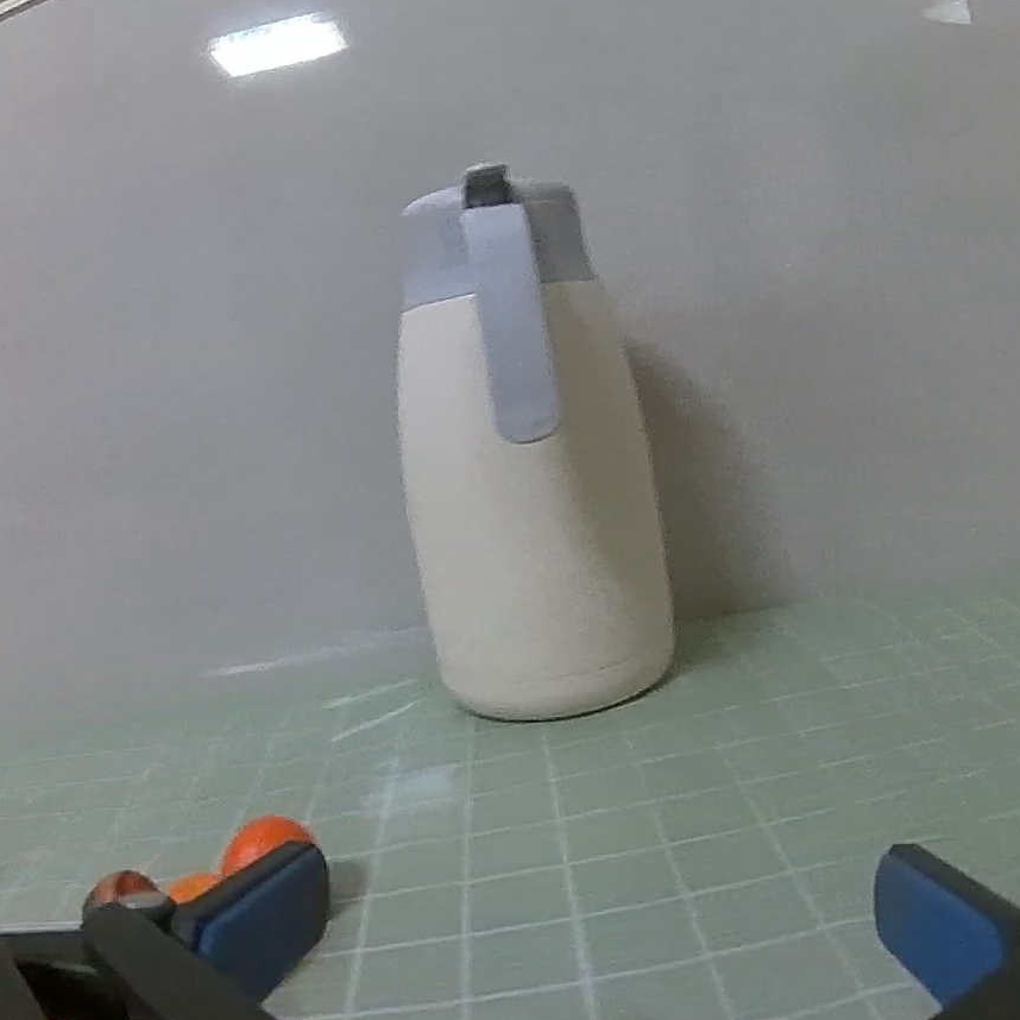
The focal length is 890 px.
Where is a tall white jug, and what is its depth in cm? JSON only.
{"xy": [523, 434], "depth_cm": 34.9}
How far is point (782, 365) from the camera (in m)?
0.53
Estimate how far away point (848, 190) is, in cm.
49.7
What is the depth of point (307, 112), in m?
0.46
